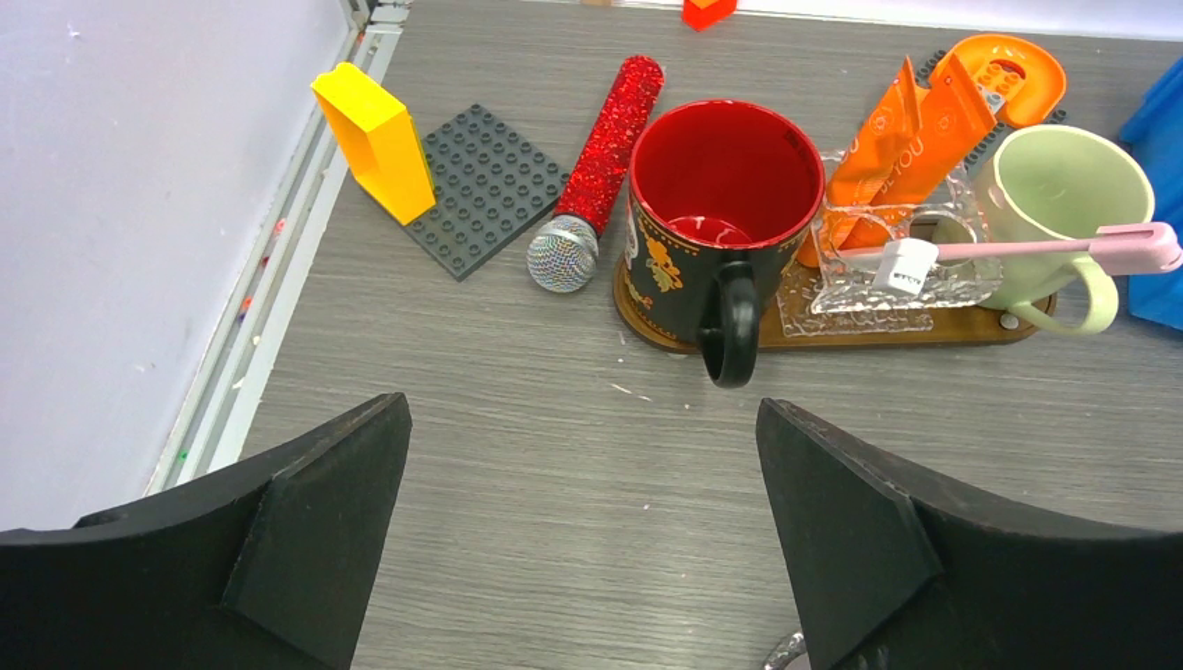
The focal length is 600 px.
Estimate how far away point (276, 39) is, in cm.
53.0
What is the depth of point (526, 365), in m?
0.42
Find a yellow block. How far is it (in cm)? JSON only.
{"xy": [374, 140], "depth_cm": 38.8}
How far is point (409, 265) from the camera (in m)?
0.46
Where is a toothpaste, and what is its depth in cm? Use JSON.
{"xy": [893, 140], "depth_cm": 30.6}
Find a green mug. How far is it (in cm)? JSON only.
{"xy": [1060, 189], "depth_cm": 38.3}
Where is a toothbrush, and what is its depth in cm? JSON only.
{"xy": [1033, 249], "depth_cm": 29.9}
